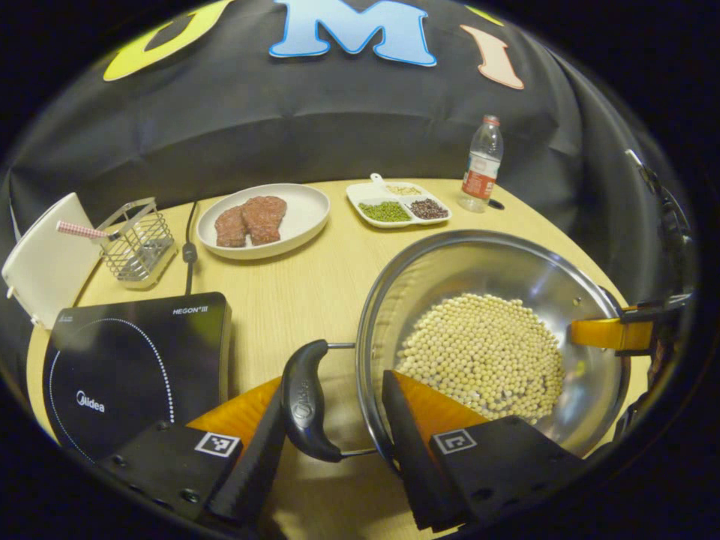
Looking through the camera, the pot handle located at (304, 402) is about 4.0 inches away.
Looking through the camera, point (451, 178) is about 22.4 inches away.
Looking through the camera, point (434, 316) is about 9.1 inches away.
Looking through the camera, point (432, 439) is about 2.7 inches away.
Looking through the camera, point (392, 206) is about 15.3 inches away.
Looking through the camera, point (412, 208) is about 15.4 inches away.
